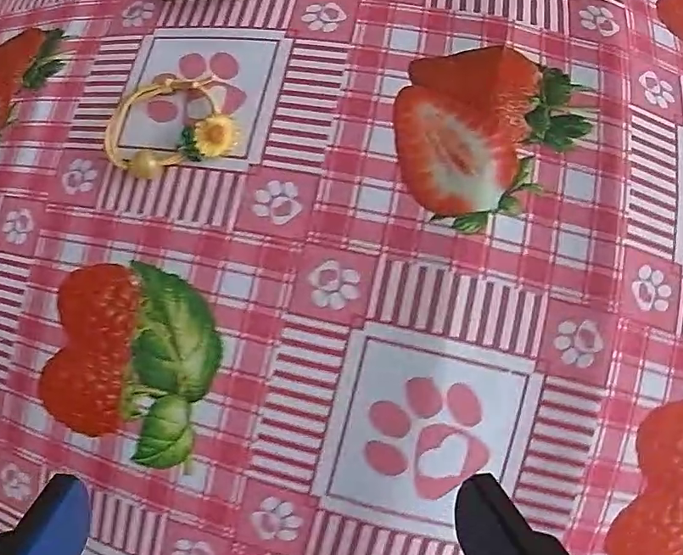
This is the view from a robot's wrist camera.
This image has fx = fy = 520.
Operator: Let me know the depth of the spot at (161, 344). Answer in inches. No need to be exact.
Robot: 8 in.
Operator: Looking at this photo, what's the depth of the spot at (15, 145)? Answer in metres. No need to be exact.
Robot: Roughly 0.23 m from the viewpoint.
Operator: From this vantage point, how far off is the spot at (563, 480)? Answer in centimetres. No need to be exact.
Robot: The spot at (563, 480) sits about 18 cm away.
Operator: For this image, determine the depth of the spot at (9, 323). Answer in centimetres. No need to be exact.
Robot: It's 21 cm away.
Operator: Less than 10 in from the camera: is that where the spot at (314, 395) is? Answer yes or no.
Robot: yes
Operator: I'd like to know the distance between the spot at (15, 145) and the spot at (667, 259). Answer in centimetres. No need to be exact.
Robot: Around 31 cm, point to point.
